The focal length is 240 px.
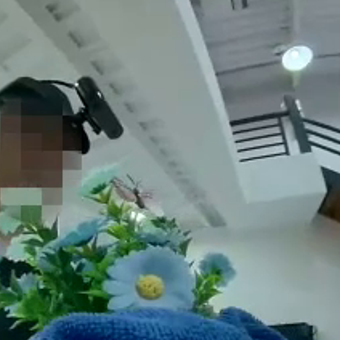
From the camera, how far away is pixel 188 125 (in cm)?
186.4

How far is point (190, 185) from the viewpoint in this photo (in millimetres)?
3382

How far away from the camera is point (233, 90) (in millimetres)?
5853

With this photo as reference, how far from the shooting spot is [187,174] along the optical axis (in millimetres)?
3155

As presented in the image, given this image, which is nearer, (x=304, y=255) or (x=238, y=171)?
(x=238, y=171)

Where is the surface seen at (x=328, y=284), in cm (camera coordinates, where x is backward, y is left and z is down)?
(-309.7, -256.1, 174.1)

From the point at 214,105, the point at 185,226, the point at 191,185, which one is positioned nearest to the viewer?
the point at 214,105

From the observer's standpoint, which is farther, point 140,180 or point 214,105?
point 140,180

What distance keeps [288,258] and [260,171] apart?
5.598 feet

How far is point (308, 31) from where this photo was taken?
14.259ft

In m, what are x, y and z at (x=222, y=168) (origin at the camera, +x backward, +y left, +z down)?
(-2.351, -0.504, -0.017)

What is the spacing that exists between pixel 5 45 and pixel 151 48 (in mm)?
1062

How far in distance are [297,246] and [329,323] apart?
140.1 centimetres

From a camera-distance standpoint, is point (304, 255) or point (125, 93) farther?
point (304, 255)

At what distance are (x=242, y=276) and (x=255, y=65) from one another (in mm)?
4493

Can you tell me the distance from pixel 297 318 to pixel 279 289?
22.14 inches

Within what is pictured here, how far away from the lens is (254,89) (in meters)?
5.676

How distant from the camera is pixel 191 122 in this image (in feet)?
6.035

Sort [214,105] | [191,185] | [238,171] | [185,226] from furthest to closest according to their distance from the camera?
1. [185,226]
2. [191,185]
3. [238,171]
4. [214,105]

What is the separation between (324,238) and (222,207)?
2057mm

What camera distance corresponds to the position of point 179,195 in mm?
3333

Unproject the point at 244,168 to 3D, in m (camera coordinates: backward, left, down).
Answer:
(-3.245, -1.009, -0.034)

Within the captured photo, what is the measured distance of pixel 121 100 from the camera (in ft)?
6.998
